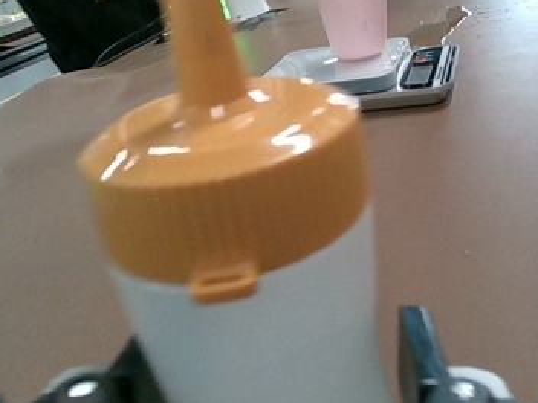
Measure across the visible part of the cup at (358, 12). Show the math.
Real span ≈ 6.4 cm
Edges: (323, 22), (385, 6)
Span in pixels = √((385 − 323)² + (22 − 6)²) = 64 px
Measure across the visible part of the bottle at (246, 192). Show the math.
Real span ≈ 3.9 cm
Edges: (97, 214), (366, 176)
Span in pixels = √((366 − 97)² + (214 − 176)²) = 272 px
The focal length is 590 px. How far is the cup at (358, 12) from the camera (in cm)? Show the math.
Depth = focal length × real span ÷ span in pixels = 590 × 6.4 ÷ 64 = 59.0 cm
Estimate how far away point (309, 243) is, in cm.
7.8
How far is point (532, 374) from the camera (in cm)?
24.0
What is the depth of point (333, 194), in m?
0.081
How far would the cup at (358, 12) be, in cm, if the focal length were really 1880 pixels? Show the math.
Depth = focal length × real span ÷ span in pixels = 1880 × 6.4 ÷ 64 = 188.0 cm
